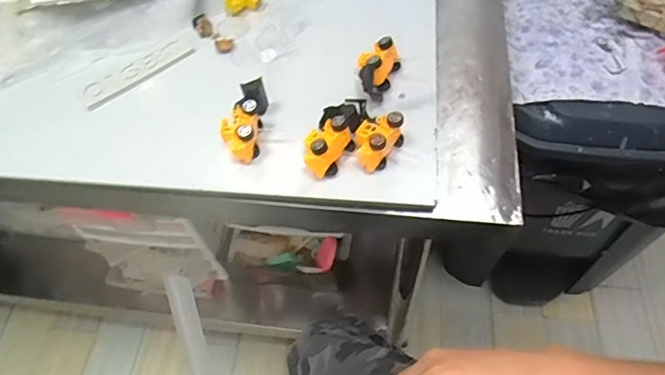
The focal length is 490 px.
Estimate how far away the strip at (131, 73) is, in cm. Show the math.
Endpoints: (83, 101), (191, 40)
Real span ≈ 13.8 cm
Span in pixels = √((191 − 83)² + (101 − 40)²) = 124 px
Depth = focal length × real span ÷ span in pixels = 490 × 13.8 ÷ 124 = 54.5 cm
